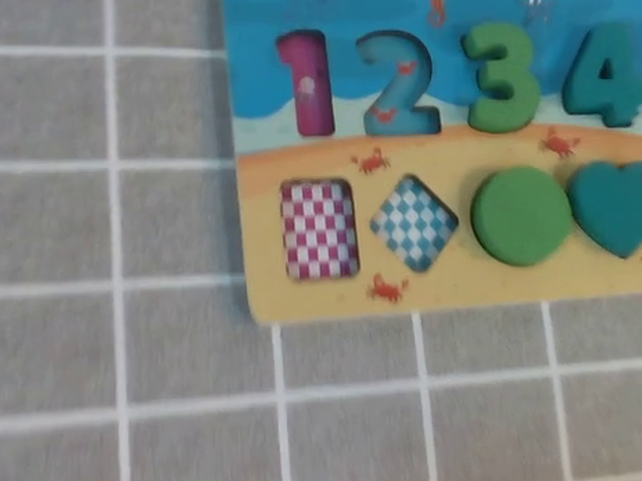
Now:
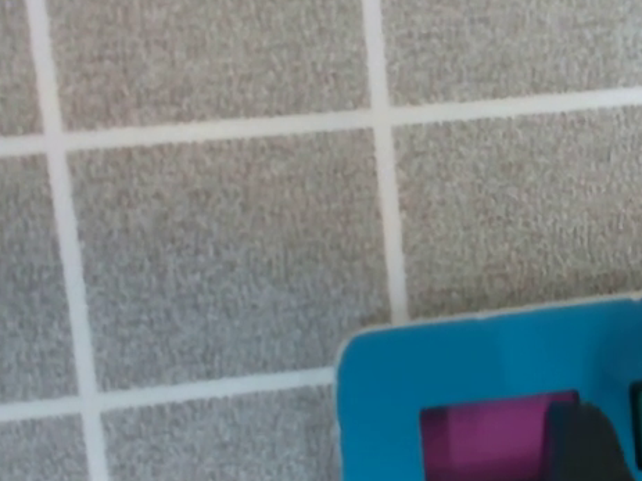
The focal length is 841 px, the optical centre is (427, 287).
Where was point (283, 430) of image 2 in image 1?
out of view
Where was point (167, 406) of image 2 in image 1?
out of view
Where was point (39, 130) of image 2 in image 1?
out of view
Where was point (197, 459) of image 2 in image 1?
out of view
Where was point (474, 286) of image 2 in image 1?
out of view
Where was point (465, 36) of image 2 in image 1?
out of view
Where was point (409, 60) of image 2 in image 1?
out of view
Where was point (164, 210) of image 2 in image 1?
out of view
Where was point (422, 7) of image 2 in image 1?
out of view
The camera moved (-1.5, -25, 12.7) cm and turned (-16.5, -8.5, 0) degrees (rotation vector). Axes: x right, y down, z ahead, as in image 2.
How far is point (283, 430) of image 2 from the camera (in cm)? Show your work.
Same point in image 1: out of view, so can't triangulate
Depth by eye ≈ 12.8 cm
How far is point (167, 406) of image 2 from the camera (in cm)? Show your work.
Same point in image 1: out of view, so can't triangulate
Depth by eye ≈ 12.6 cm
